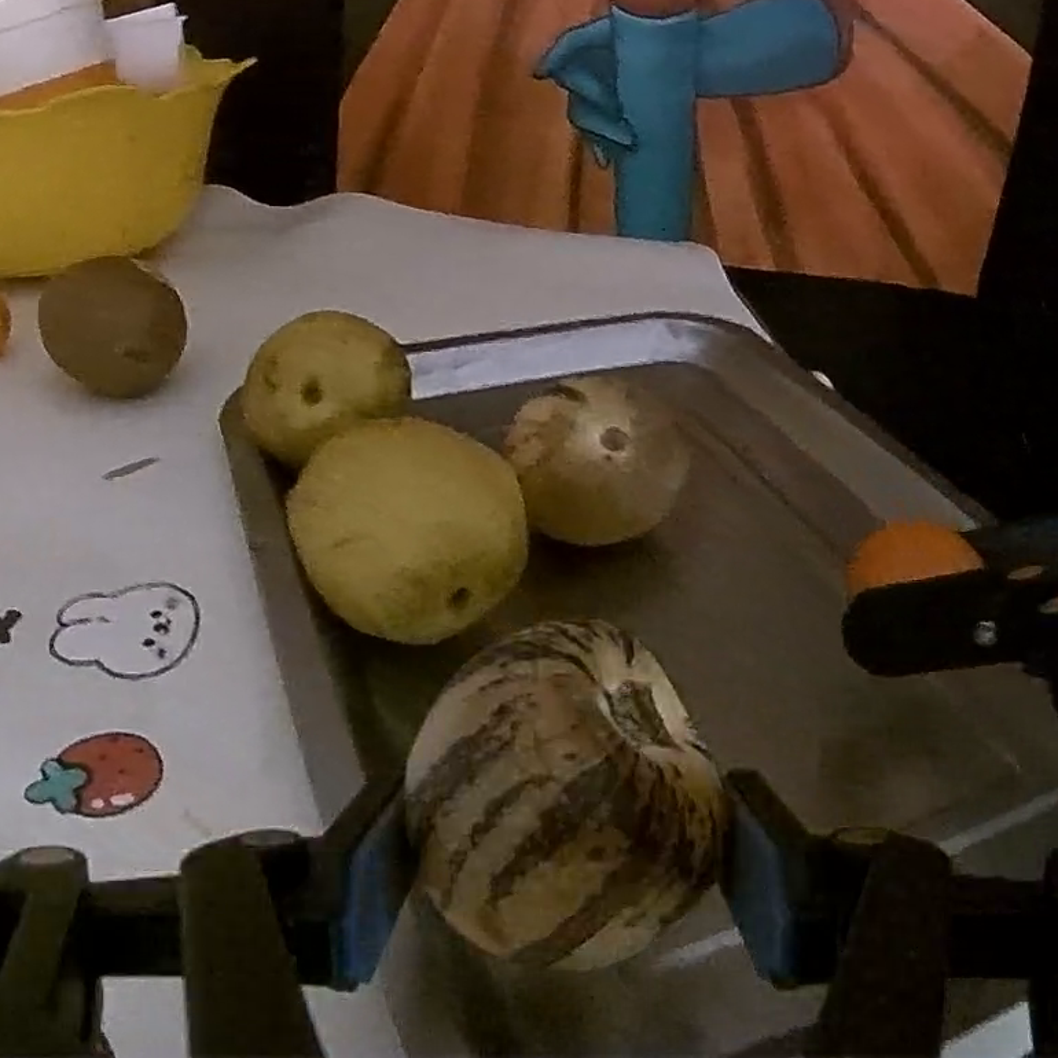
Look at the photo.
(1) Work out how far the yellow bowl at column 85, row 175 is from the orange at column 902, row 553. Round it. Tell me briefly.
Solution: Roughly 15 inches in a straight line.
(2) Determine whether the striped cream-and-brown melon at column 558, row 782 is wider than 0.9 inches.
Solution: Yes.
(3) Estimate how far from the lens the yellow bowl is. Round it. Tell me briefly.
Solution: 16 inches from the camera.
(4) Which would the camera see as farther away: the striped cream-and-brown melon at column 558, row 782 or the orange at column 902, row 553? Tell me briefly.
Solution: The orange is deeper.
